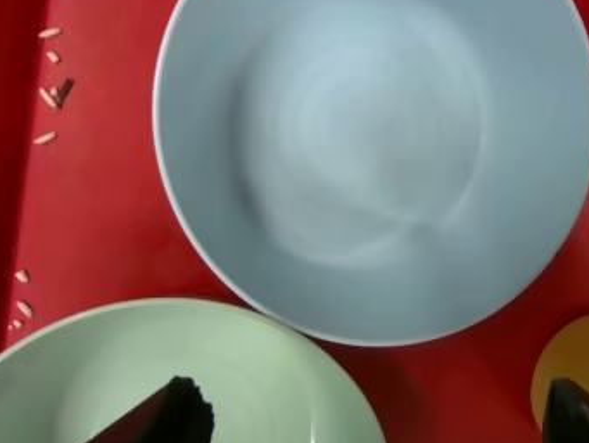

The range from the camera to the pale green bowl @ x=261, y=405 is 19.7 centimeters.
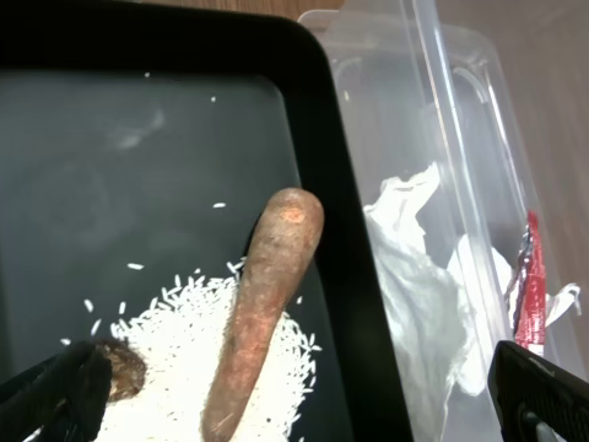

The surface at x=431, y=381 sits 18.7 centimeters from the camera.
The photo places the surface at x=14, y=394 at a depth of 6.7 centimeters.
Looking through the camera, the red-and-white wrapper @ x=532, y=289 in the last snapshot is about 26.4 centimeters away.
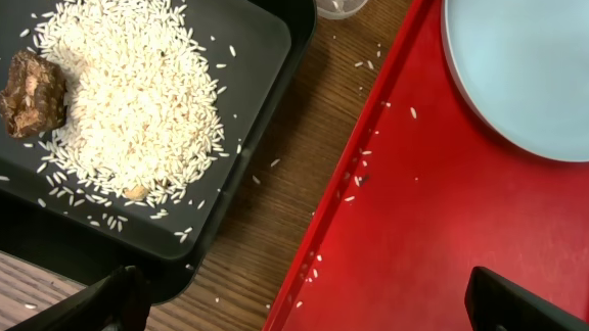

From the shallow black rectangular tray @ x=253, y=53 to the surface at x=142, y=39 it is 6.5 centimeters.
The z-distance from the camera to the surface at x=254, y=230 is 21.5 centimeters.
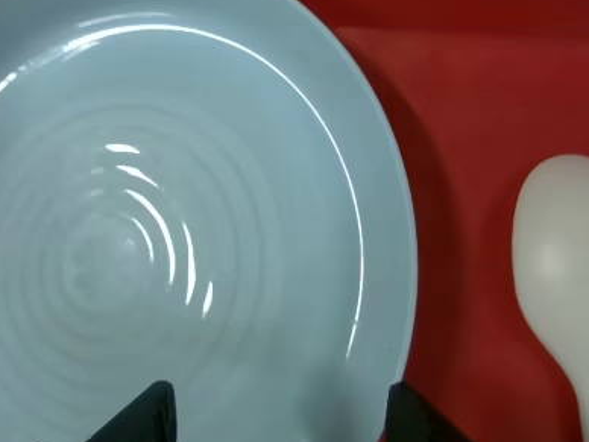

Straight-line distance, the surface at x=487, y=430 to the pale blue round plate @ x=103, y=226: 12.5 centimeters.
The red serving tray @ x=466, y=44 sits 14.0 centimeters from the camera.
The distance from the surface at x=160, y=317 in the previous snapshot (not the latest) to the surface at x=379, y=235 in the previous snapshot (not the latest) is 15.1 centimeters.
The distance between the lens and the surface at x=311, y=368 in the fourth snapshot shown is 13.3 centimeters.
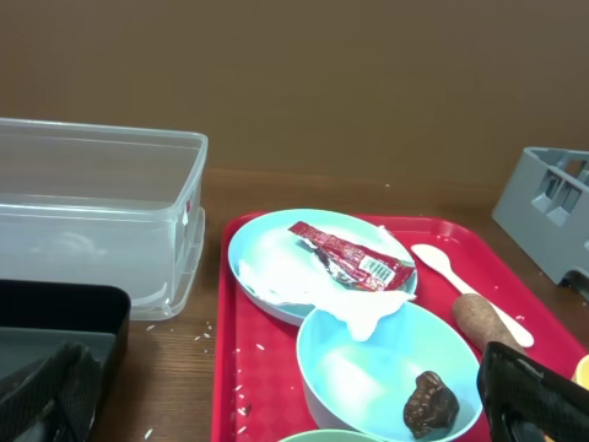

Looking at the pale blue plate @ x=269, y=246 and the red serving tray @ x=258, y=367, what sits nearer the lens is the red serving tray.
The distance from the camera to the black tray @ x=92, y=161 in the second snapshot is 19.7 centimeters.
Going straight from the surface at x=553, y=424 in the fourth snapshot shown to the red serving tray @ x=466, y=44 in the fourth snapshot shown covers 10.2 centimeters.
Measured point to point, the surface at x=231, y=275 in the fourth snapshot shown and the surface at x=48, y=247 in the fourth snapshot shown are 6.5 centimeters apart.
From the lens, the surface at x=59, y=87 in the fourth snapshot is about 16.2 centimeters away.
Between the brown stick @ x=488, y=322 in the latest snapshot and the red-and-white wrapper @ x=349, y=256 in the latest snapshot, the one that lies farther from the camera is the red-and-white wrapper.
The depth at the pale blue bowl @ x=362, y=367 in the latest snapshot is 30.6 centimeters.
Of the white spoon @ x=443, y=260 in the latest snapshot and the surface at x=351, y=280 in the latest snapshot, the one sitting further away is the white spoon @ x=443, y=260 in the latest snapshot.
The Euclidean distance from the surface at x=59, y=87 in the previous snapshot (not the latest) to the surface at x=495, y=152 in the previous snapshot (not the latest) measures 13.8 centimeters.
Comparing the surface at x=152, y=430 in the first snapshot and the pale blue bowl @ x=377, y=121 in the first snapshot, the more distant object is the pale blue bowl @ x=377, y=121 in the first snapshot.
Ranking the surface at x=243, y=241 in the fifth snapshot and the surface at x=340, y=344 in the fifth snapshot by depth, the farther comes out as the surface at x=243, y=241 in the fifth snapshot.
